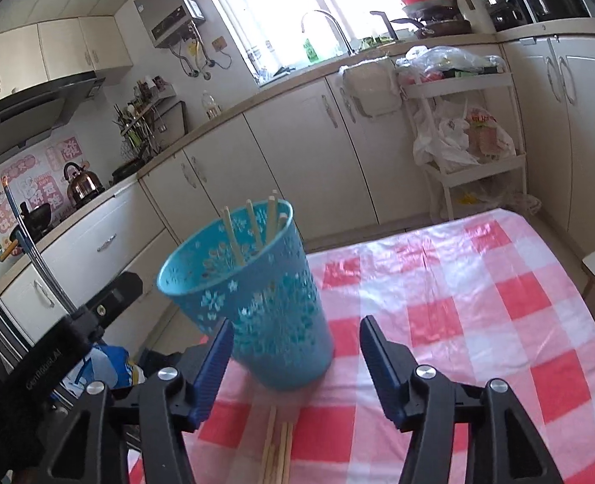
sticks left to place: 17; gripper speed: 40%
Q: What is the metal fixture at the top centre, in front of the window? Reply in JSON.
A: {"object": "faucet"}
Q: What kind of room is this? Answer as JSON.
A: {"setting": "kitchen"}
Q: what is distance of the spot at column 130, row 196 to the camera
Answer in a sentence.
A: The range from the camera to the spot at column 130, row 196 is 119.5 cm.
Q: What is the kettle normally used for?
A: It is normally used for boiling water.
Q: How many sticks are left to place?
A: There are 17 sticks left to place.
